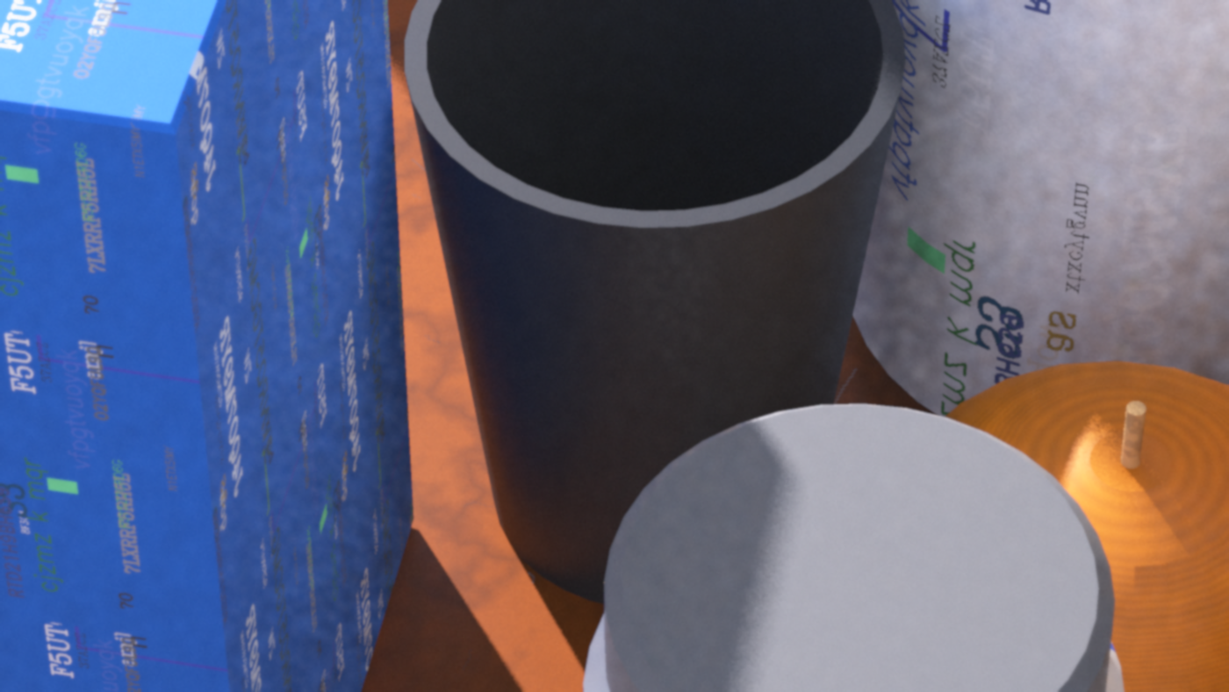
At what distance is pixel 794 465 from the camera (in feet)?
1.817

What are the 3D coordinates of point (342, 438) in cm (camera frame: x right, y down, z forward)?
(-3.6, 1.2, 64.5)

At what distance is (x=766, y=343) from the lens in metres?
0.652

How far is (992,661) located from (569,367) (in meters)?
0.133

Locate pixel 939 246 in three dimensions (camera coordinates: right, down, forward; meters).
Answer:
(0.047, -0.014, 0.690)

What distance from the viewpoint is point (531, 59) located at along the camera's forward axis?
680mm

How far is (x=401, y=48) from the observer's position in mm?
778

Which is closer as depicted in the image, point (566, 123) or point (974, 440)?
point (974, 440)

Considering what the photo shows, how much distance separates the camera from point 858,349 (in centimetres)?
73.2

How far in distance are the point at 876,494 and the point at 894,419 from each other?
0.47 inches

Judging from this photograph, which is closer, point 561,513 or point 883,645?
point 883,645

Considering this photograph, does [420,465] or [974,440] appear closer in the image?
[974,440]

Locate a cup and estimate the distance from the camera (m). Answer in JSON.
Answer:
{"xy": [639, 294], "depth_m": 0.636}

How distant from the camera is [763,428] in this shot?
1.831ft

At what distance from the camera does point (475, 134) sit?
675 millimetres

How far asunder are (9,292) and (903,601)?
0.355 feet

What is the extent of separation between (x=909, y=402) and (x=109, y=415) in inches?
7.55

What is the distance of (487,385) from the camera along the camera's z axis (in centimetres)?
67.3
